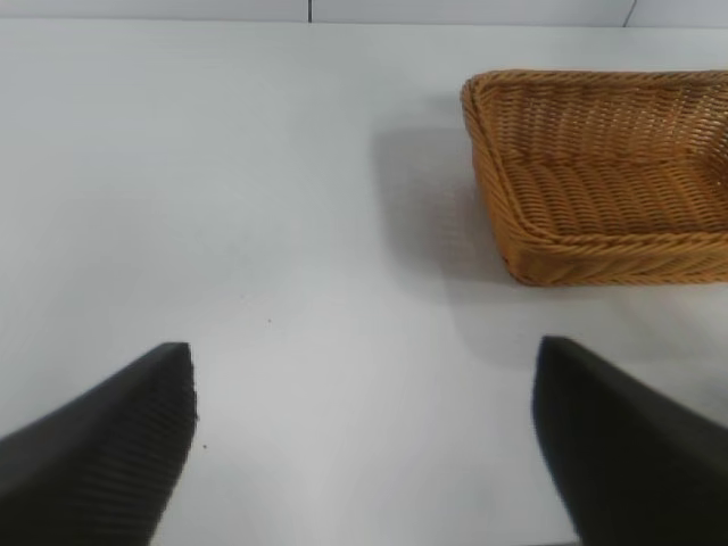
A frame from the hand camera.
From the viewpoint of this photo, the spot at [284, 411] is 377 millimetres away.
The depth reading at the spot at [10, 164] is 495 millimetres.
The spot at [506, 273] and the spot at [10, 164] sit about 419 millimetres from each other.
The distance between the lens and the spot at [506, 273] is 464 millimetres.
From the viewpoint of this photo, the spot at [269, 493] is 346 millimetres away.
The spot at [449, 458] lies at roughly 368 millimetres from the camera.
